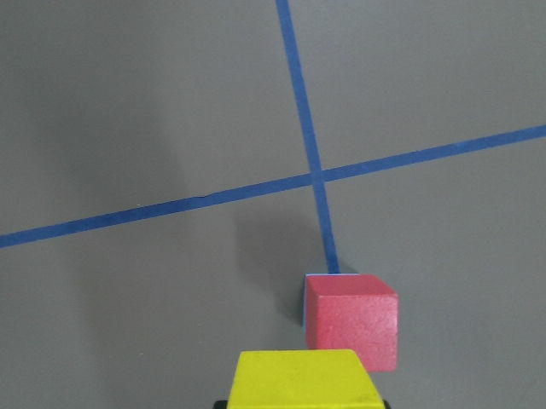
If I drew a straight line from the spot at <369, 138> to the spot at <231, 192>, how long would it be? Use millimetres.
125
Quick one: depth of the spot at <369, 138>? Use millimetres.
334
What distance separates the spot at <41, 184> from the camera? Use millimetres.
318
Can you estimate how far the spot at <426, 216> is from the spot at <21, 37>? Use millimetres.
360
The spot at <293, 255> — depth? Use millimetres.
339
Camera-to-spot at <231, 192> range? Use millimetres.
330
